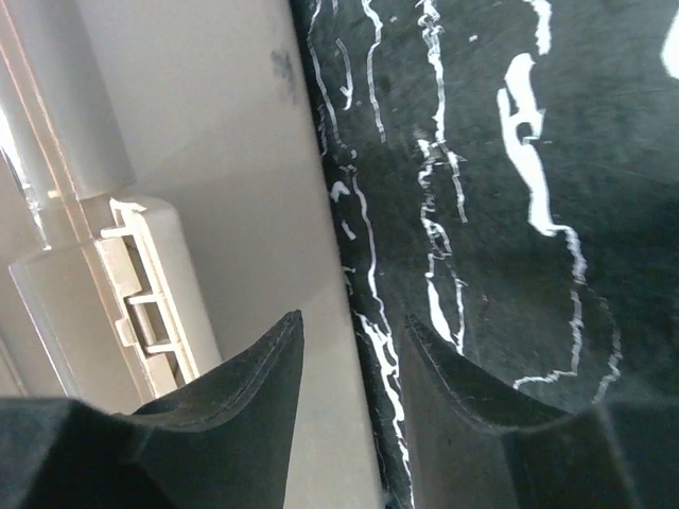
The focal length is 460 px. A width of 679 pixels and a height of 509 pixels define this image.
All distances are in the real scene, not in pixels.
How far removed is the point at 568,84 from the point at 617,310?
0.06m

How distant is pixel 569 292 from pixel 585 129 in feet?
0.16

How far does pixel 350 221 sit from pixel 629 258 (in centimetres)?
13.0

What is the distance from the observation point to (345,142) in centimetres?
20.9

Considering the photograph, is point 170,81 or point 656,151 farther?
point 170,81

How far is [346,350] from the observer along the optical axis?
0.25m

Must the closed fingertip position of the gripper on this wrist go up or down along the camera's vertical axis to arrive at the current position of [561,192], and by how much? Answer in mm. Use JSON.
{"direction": "up", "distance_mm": 38}

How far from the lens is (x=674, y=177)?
104 millimetres

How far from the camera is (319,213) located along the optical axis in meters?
0.22

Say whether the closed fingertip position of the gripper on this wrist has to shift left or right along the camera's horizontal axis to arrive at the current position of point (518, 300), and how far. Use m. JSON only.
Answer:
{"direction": "right", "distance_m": 0.058}

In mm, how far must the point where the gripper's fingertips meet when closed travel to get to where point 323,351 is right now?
96

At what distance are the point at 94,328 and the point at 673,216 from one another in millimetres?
188

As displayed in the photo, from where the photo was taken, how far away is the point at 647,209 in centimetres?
11.1

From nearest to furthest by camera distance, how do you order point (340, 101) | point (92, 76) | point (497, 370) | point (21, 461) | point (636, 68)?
point (21, 461) → point (636, 68) → point (92, 76) → point (497, 370) → point (340, 101)

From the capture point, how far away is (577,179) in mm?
124

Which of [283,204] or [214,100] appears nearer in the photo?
[214,100]

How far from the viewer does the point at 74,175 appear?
0.505ft

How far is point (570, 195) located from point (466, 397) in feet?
0.26

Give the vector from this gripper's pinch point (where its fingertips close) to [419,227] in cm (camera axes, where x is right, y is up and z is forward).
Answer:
(2.9, 3.1, 3.6)

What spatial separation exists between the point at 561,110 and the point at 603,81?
0.01 metres

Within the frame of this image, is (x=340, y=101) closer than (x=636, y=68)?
No

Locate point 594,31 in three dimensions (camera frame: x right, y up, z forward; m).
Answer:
(0.062, 0.054, 0.108)

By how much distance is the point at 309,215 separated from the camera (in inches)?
8.66

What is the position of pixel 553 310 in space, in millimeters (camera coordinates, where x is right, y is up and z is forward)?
(69, -18, 144)

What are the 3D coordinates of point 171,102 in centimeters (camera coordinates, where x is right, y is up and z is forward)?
(-6.2, 5.6, 17.2)

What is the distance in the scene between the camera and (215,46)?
0.587ft

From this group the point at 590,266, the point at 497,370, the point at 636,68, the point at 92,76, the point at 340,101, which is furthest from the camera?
the point at 340,101
